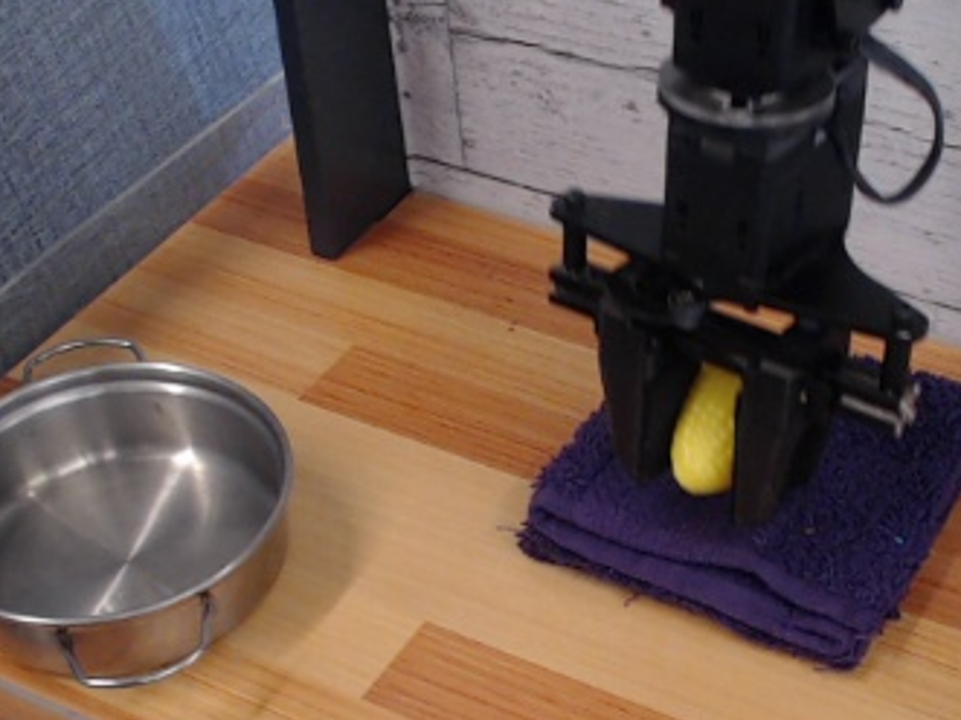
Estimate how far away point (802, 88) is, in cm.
39.1
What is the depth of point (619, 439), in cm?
45.9
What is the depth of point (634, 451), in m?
0.459
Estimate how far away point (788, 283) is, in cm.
41.6
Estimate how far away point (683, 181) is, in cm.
40.7
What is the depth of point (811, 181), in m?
0.412
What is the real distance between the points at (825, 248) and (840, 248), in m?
0.004
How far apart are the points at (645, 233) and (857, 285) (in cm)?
5.5
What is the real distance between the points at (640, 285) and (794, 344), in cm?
4.5
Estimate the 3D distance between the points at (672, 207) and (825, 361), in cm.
5.1
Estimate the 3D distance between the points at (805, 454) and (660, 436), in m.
0.039
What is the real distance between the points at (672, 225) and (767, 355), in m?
0.039
